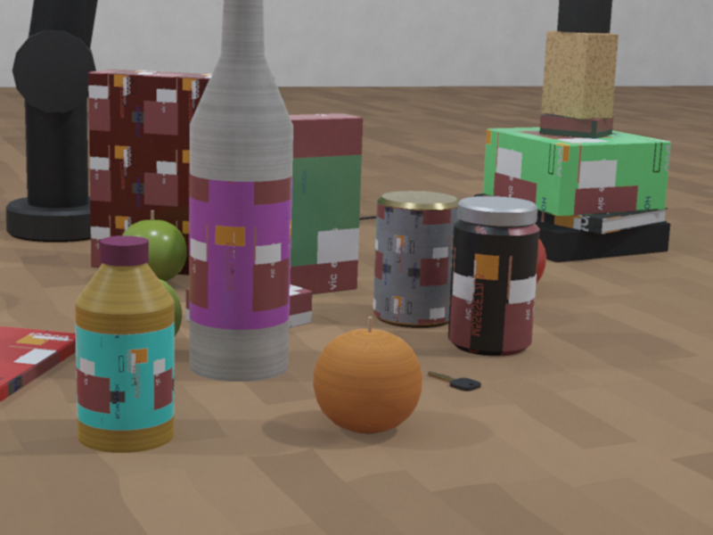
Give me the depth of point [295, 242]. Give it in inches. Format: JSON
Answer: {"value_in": 45.0}
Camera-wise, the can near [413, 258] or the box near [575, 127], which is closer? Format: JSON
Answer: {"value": "can"}
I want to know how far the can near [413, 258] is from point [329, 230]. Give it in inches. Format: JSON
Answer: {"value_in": 5.5}
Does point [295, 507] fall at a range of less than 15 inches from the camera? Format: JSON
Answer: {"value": false}
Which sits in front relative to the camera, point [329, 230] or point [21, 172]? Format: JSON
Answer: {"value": "point [329, 230]"}
